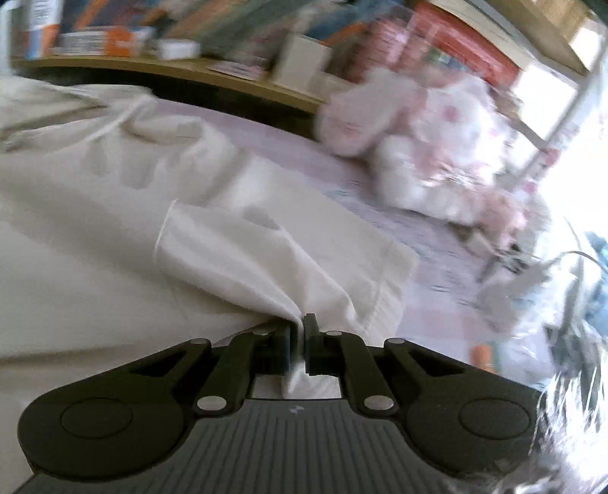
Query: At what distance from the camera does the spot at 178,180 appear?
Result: About 178 mm
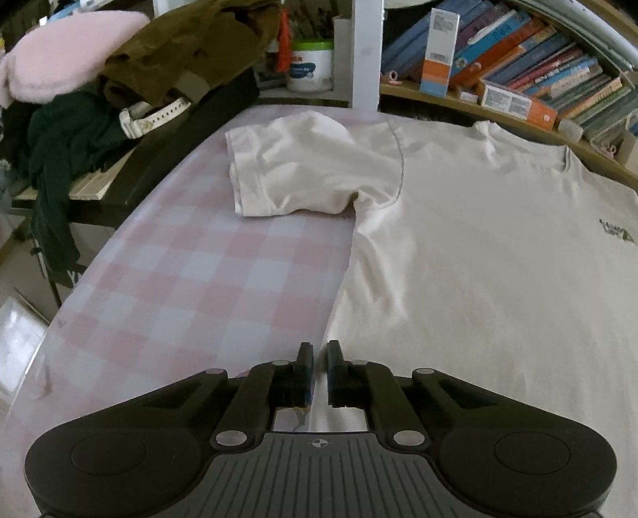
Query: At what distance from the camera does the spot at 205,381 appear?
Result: About 83 mm
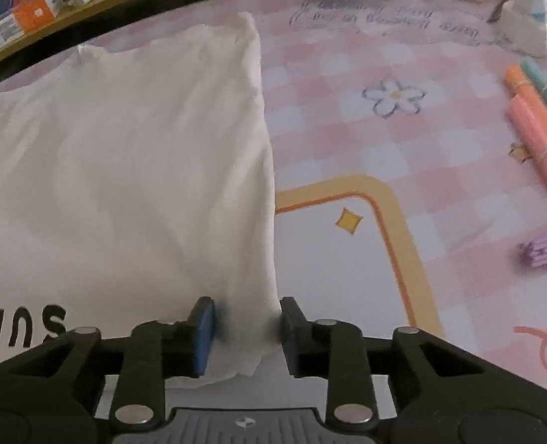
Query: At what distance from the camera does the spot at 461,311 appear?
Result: About 158 mm
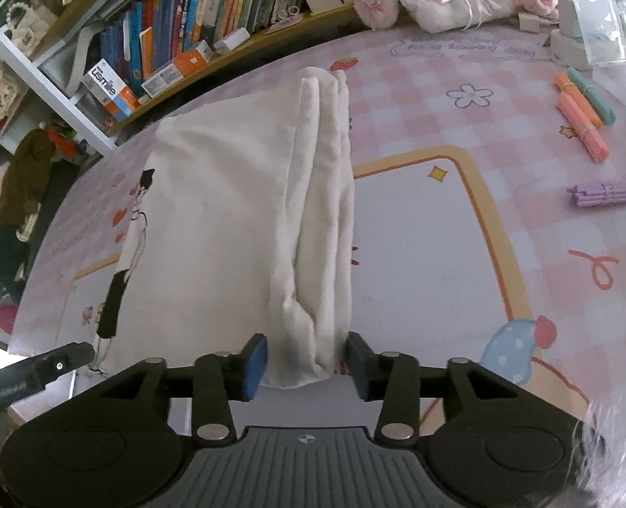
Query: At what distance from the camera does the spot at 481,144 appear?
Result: About 201 mm
